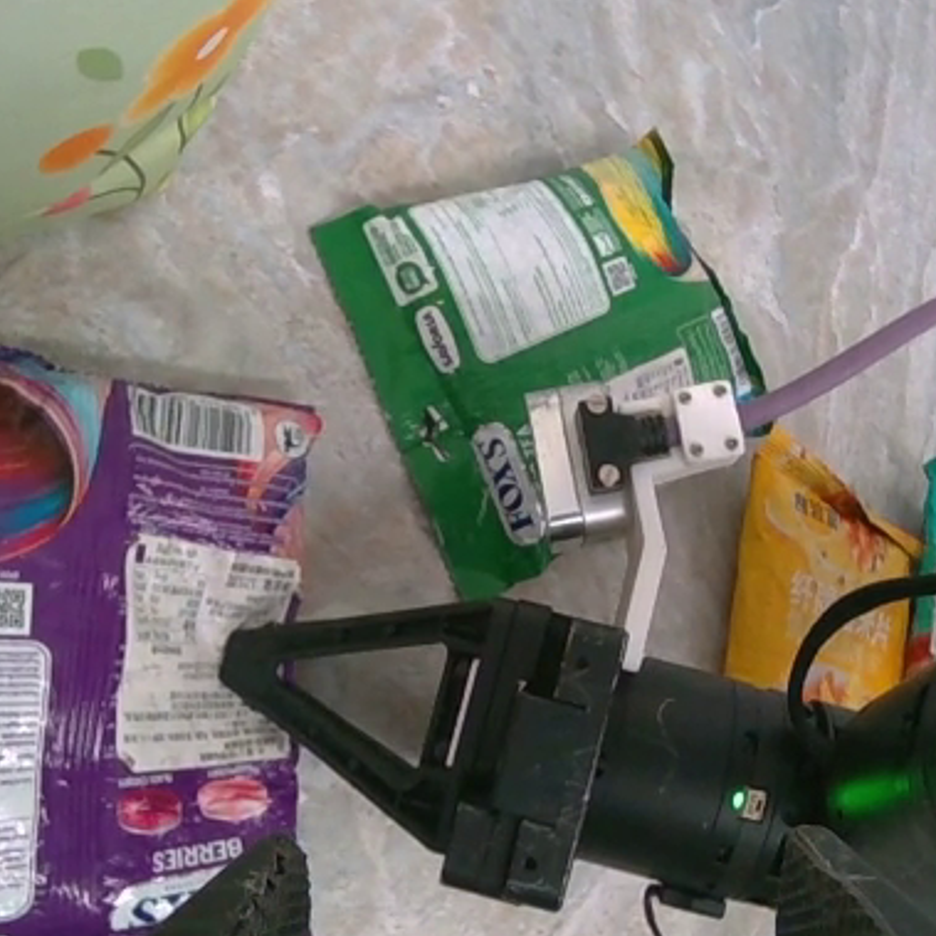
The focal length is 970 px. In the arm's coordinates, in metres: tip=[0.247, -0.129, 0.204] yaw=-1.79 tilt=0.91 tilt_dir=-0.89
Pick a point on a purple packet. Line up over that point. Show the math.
Purple packet: at (3, 764)
Where the gripper would land: (93, 795)
Offset right in the picture ≈ -0.020 m
Offset up in the picture ≈ 0.008 m
Picture right, in the arm's axes = (cos(yaw), sin(yaw)) = (cos(-1.79), sin(-1.79)) = (-0.217, -0.976)
Picture up, in the arm's axes = (-sin(yaw), cos(yaw)) = (0.976, -0.217)
Move = offset right × picture right + offset up × picture up = -0.020 × (-0.217, -0.976) + 0.008 × (0.976, -0.217) = (0.012, 0.018) m
Target = tip + move = (0.247, -0.129) + (0.012, 0.018) = (0.259, -0.111) m
Distance to move = √(0.012² + 0.018²) = 0.022 m
Already lined up (within 0.02 m)? 0.022 ≥ 0.02, so no
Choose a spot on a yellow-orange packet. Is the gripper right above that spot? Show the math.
Yellow-orange packet: at (811, 542)
Where the gripper would land: (93, 795)
Offset right in the picture ≈ 0.279 m
Offset up in the picture ≈ 0.093 m
Picture right, in the arm's axes = (cos(yaw), sin(yaw)) = (cos(-1.79), sin(-1.79)) = (-0.217, -0.976)
Picture up, in the arm's axes = (-sin(yaw), cos(yaw)) = (0.976, -0.217)
Move = offset right × picture right + offset up × picture up = 0.279 × (-0.217, -0.976) + 0.093 × (0.976, -0.217) = (0.030, -0.292) m
Target = tip + move = (0.247, -0.129) + (0.030, -0.292) = (0.277, -0.421) m
Distance to move = √(0.030² + (-0.292)²) = 0.294 m
Lined up (within 0.02 m)? 0.294 ≥ 0.02, so no
